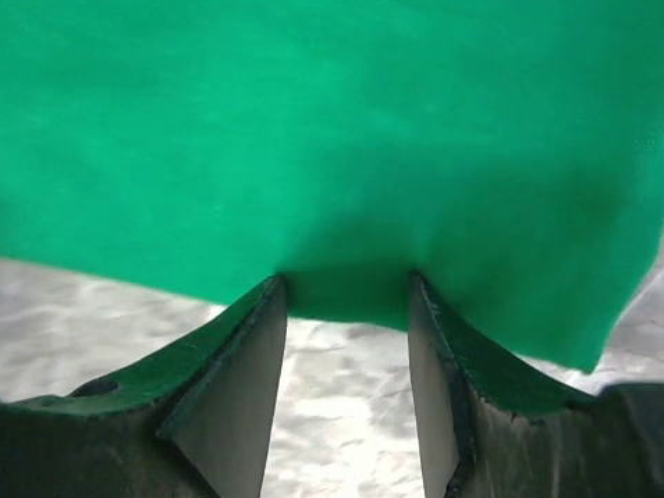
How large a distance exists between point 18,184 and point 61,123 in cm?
2.9

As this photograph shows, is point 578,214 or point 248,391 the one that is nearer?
point 248,391

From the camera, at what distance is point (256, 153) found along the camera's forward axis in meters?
0.145

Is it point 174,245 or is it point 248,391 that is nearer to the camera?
point 248,391

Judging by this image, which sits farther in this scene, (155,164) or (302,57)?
(155,164)

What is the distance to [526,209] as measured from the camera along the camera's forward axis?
0.442 ft

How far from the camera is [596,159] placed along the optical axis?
0.410ft

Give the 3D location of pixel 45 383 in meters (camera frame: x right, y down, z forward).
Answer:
(-0.110, 0.051, 0.218)

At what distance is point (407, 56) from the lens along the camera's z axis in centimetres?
12.3

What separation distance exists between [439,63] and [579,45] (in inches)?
1.20

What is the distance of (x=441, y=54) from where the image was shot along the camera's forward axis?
12.1 centimetres

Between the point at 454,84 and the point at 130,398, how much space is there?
9.4 centimetres

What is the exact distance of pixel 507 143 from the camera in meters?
0.128

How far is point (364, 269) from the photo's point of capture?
6.10 inches

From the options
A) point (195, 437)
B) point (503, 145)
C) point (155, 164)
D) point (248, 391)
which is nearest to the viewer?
point (195, 437)

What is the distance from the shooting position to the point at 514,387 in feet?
0.251

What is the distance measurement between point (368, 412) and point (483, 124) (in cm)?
10.6

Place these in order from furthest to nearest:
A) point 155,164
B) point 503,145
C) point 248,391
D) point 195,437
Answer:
point 155,164, point 503,145, point 248,391, point 195,437

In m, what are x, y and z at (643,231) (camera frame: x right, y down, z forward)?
(0.079, -0.004, 0.134)

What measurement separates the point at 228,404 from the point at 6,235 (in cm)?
12.8

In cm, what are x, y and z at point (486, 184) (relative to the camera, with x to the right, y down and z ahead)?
(3.9, -1.6, 13.4)

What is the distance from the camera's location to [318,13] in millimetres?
123

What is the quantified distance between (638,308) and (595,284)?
16 millimetres
